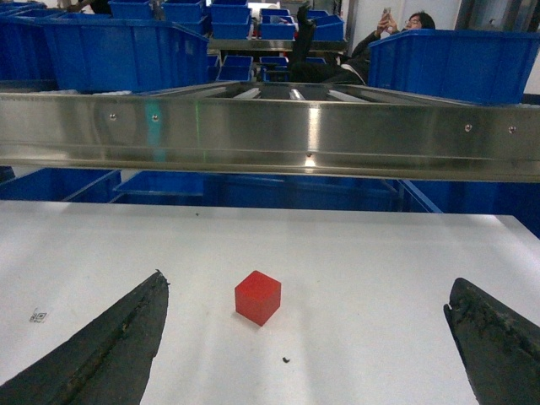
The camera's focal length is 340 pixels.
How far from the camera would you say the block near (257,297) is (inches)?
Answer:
Roughly 13.2 inches.
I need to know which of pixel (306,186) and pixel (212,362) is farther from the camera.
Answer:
Pixel (306,186).
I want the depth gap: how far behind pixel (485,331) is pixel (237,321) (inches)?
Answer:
Roughly 10.5 inches.
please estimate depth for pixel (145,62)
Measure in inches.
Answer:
Roughly 34.9 inches.
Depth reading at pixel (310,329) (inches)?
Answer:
Roughly 13.5 inches.
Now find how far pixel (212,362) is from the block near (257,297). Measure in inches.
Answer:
Roughly 2.8 inches.
